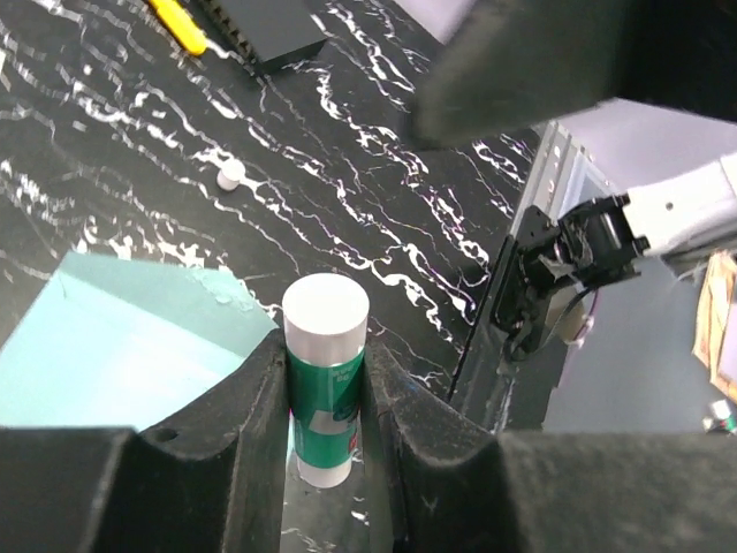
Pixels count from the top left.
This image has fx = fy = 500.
Query: How far is the point at 557,159 from me, looking through this camera (inches)? Round it.
Result: ~30 in.
Query: Looking at this photo, is the point at 586,183 or the point at 305,273 farther from where the picture was taken?
Result: The point at 586,183.
Query: Could you work out the distance between the point at 675,373 and the point at 305,273 (inches)? Round it.
Result: ~23 in.
Query: Which is the more distant of the point at 675,373 and the point at 392,121?
Result: The point at 675,373.
